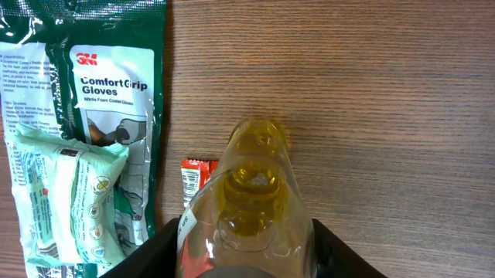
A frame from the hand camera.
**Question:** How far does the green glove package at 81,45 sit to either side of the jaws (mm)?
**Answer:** Close to 118 mm to the left.

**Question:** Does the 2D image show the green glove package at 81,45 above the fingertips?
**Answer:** Yes.

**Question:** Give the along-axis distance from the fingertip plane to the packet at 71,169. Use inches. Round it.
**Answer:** Approximately 3 in.

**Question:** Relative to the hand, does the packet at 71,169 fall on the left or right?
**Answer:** From what I can see, left.

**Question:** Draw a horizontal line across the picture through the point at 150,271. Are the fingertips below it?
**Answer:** No.

